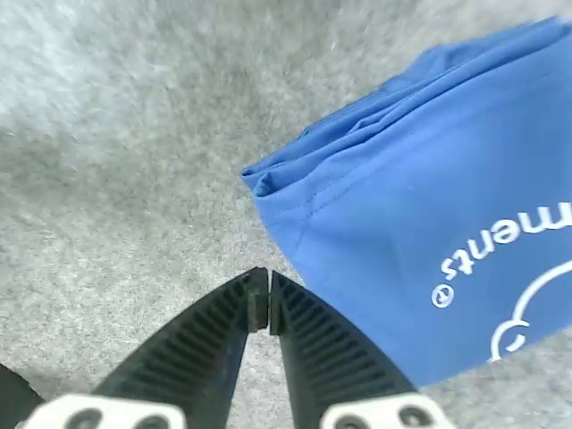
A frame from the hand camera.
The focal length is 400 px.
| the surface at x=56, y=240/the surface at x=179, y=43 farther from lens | surface at x=56, y=240 |
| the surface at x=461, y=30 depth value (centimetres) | 18.2 |
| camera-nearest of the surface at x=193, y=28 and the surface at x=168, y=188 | surface at x=193, y=28 |
